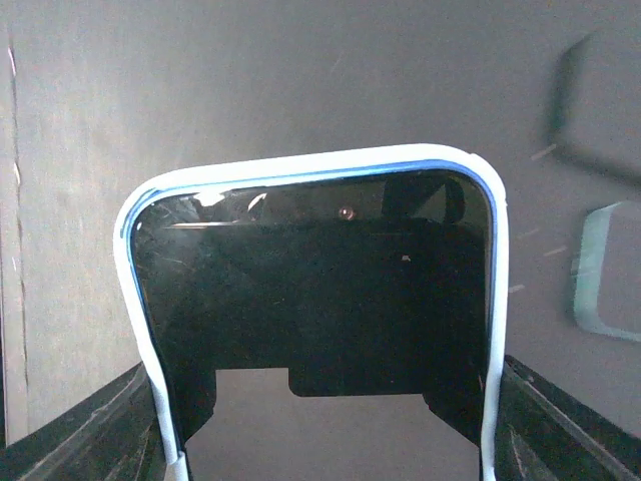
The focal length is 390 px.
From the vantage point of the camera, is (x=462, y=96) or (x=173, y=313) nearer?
(x=173, y=313)

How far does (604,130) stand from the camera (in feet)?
0.70

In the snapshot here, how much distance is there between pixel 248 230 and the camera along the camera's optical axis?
3.06 inches

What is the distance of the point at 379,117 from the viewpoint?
0.20 m

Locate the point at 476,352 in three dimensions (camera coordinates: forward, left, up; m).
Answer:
(0.084, -0.034, -0.024)

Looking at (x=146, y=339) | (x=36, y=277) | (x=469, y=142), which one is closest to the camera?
(x=146, y=339)

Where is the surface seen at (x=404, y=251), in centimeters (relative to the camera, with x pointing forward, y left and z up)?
(8.0, -1.8, -0.2)

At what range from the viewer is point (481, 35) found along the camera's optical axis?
0.21 m

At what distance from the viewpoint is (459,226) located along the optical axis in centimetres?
7.9

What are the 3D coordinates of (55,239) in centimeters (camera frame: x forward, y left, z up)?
(16.8, 11.3, 0.1)

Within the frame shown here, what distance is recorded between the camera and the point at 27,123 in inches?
6.59

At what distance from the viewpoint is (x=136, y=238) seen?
0.08 meters

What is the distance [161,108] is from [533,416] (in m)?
0.18

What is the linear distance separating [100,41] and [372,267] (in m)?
0.17

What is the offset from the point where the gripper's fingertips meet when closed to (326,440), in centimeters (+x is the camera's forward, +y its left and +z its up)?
(9.2, -0.2, -6.2)

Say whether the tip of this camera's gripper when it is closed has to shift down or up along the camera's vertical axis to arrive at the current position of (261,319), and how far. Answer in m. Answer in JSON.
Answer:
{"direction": "up", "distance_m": 0.017}

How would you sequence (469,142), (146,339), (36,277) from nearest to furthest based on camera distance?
1. (146,339)
2. (36,277)
3. (469,142)

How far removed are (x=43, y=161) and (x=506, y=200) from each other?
0.733 feet

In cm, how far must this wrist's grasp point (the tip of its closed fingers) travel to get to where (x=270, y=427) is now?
10.6

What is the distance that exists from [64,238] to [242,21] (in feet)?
0.42

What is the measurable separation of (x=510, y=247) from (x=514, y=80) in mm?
90

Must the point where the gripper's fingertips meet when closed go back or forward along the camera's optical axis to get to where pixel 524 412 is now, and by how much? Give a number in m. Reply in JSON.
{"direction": "back", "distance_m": 0.022}

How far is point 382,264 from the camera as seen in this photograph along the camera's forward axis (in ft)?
0.27

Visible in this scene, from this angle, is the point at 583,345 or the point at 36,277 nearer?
the point at 36,277

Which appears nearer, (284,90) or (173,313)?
(173,313)

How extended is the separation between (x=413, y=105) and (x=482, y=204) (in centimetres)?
13.8

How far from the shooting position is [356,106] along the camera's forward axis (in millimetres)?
194
